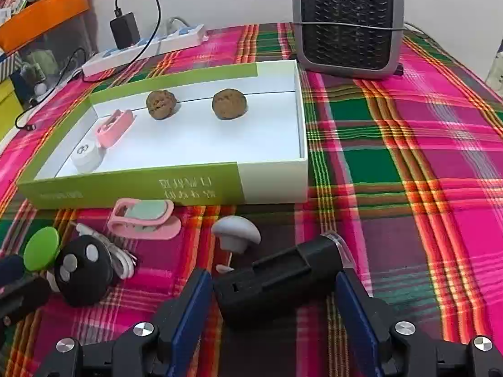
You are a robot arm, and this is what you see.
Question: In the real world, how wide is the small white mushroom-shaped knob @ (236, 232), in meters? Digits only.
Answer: 0.019

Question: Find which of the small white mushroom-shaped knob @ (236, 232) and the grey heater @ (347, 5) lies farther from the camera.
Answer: grey heater

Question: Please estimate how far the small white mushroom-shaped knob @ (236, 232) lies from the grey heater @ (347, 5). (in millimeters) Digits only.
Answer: 240

